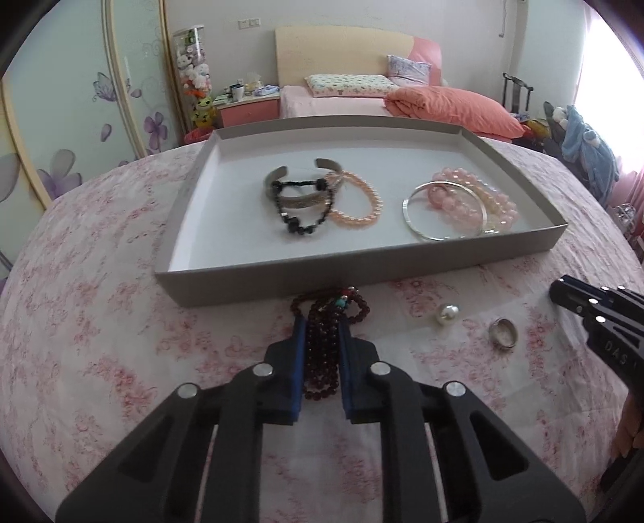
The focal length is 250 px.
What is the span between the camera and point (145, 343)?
116 mm

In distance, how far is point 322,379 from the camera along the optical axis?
0.106 m

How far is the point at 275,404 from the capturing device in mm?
66

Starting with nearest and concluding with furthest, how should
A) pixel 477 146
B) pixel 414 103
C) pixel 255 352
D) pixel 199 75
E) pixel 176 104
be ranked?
1. pixel 255 352
2. pixel 477 146
3. pixel 414 103
4. pixel 199 75
5. pixel 176 104

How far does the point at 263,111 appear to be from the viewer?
1.520 metres

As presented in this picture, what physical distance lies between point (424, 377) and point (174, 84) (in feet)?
7.513

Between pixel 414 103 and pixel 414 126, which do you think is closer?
pixel 414 126

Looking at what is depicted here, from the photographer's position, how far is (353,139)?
0.866 feet

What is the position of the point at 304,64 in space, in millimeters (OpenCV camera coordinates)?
(-129, -1559, 1489)

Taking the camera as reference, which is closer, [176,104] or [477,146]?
[477,146]

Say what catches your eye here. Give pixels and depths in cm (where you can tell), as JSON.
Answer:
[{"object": "loose pearl earring", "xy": [447, 312], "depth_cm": 12.2}, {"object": "silver ring", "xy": [503, 332]}]

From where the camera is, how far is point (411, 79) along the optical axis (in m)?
1.539

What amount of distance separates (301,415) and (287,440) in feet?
0.047

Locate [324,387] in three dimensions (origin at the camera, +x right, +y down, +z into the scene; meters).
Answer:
(0.002, 0.058, 0.105)

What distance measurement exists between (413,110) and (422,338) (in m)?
1.235

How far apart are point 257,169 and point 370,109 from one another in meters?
1.331

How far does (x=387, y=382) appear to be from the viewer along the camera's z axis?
7.1 cm

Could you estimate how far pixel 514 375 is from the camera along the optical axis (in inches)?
3.97
